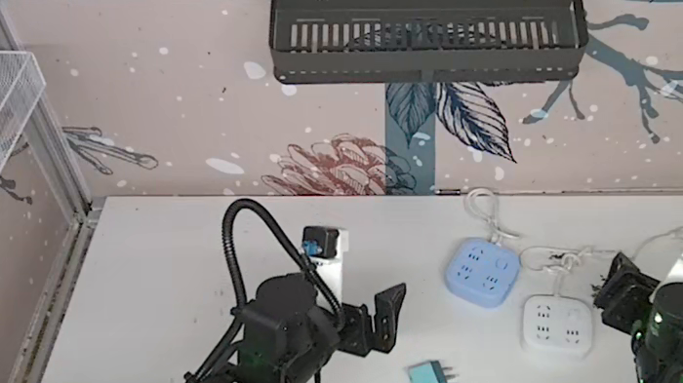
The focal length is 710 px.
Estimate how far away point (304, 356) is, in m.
0.679
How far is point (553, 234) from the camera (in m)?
1.167
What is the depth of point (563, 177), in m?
1.248
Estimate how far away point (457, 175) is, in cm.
124.6
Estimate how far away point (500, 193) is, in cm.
126.0
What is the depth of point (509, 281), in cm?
108.3
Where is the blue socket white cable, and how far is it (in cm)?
(494, 230), 116.5 cm
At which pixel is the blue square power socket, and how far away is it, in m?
(478, 270), 1.089 m
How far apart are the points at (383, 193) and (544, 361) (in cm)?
43.5
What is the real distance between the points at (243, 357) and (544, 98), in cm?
70.3
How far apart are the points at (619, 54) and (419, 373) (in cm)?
56.8
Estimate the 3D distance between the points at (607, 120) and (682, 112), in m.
0.119
